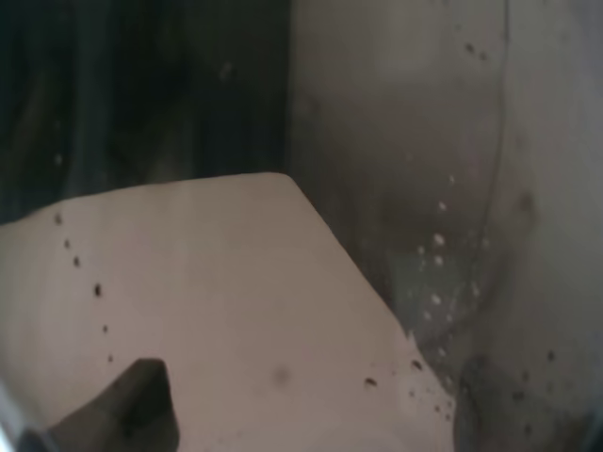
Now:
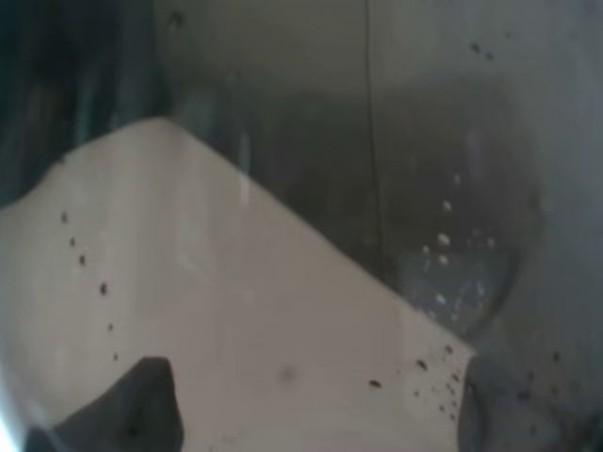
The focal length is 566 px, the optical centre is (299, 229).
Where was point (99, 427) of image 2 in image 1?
on the gripper
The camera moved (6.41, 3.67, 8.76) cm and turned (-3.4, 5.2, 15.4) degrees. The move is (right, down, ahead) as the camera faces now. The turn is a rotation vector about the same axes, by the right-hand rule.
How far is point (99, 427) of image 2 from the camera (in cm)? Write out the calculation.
In image 1: it moves with the camera, so can't triangulate
Estimated depth ~ 10.9 cm
